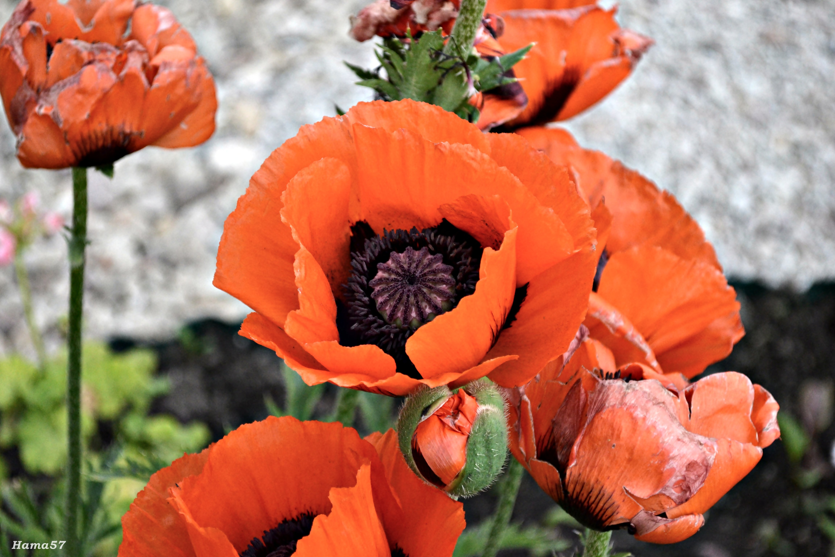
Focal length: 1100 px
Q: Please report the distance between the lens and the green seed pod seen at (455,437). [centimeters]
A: 32.2
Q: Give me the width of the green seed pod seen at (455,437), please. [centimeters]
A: 3.3
